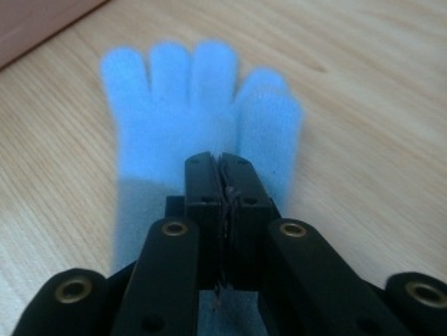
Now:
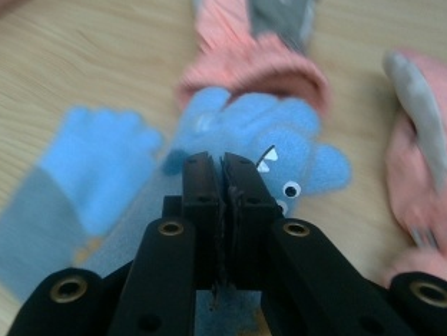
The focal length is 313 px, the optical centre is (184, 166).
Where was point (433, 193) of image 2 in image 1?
out of view
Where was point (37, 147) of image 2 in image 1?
out of view
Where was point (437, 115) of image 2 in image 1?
out of view
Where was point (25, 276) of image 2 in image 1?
out of view
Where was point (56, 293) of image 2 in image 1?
on the gripper
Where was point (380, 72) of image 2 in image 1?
out of view
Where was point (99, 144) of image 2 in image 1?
out of view
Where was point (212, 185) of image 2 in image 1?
on the gripper
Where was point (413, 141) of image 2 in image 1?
out of view
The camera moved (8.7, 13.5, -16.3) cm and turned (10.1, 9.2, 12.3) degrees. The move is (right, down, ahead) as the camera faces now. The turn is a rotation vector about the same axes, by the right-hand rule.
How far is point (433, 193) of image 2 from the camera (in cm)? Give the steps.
Match in image 1: out of view, so can't triangulate
Estimated depth ≈ 15.7 cm
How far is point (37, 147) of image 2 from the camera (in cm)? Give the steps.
Match in image 1: out of view, so can't triangulate
Estimated depth ≈ 22.0 cm
